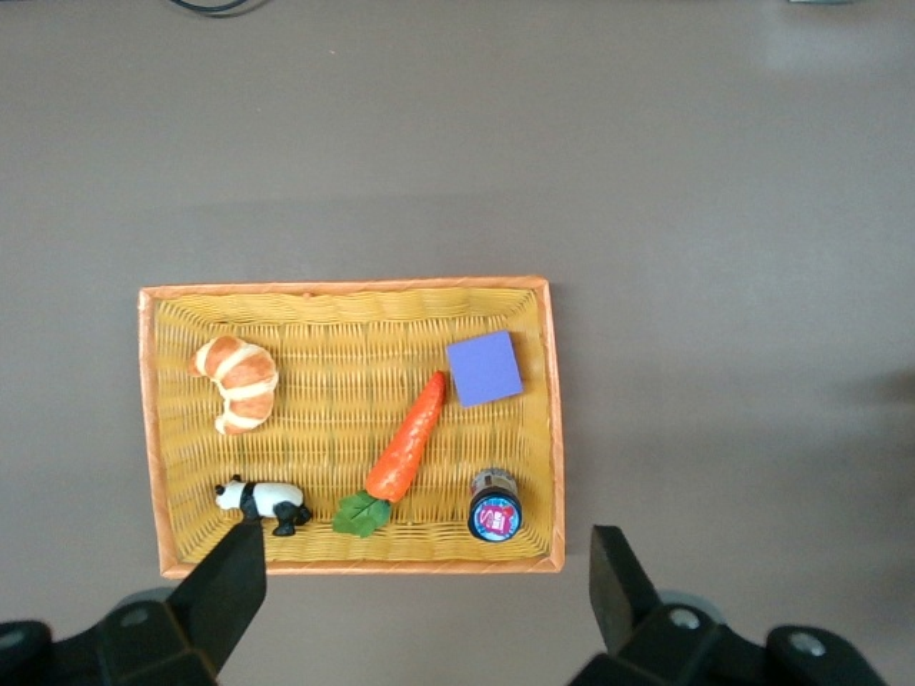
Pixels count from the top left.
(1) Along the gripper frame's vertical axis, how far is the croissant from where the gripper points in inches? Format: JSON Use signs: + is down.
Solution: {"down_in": -0.5}
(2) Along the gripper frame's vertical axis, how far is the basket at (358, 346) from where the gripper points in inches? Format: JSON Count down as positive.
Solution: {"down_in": -1.1}
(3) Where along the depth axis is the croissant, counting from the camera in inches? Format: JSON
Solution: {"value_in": 21.2}
